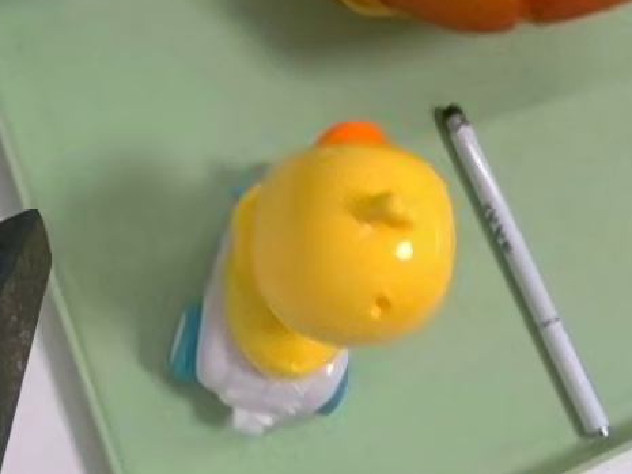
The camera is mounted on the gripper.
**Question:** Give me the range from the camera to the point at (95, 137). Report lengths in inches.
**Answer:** The depth is 12.0 inches.

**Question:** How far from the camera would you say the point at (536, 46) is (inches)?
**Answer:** 14.8 inches or so.

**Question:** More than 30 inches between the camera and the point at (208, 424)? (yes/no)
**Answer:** no

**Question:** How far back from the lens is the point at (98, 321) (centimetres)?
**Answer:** Estimated at 28.9 centimetres.

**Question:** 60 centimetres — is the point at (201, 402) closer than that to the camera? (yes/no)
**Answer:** yes

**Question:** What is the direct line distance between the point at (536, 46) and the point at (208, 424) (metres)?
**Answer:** ~0.212 metres

